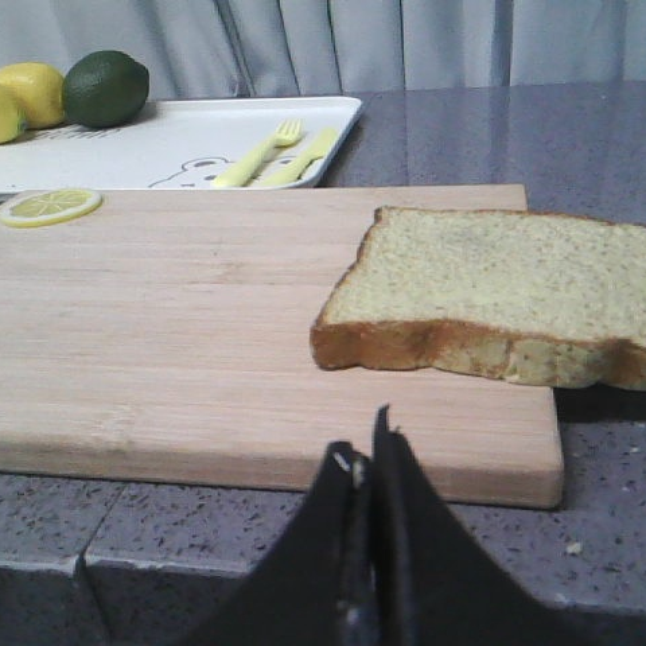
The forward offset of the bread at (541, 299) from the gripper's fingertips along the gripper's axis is 13.2 centimetres.
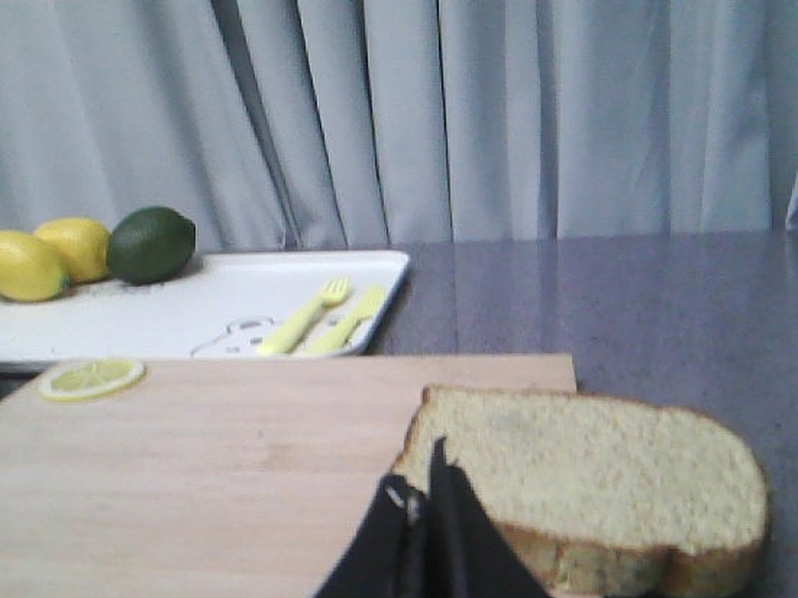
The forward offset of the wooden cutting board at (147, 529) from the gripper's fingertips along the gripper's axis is 14.4 centimetres.
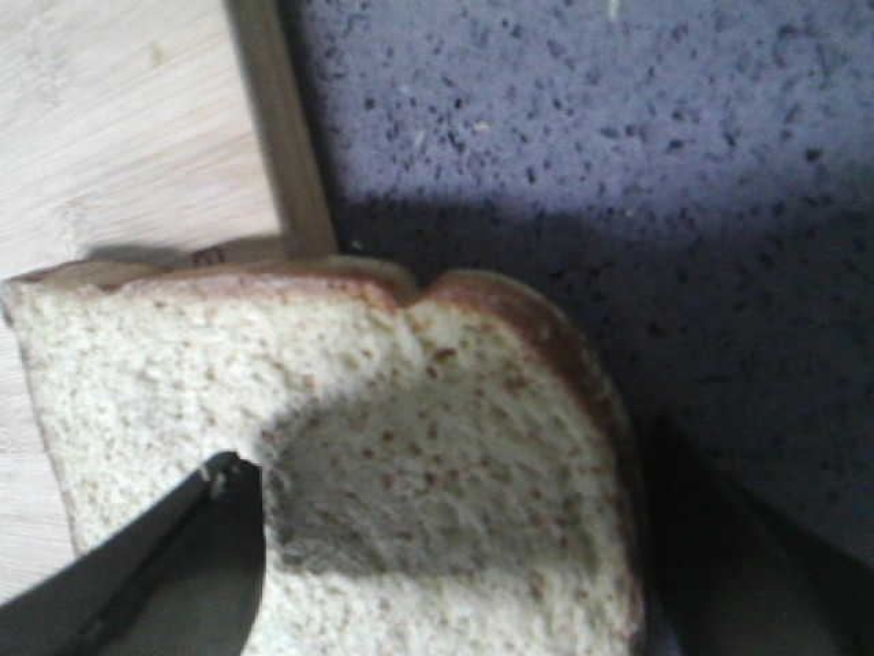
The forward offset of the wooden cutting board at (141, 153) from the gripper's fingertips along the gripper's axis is 6.1 centimetres.
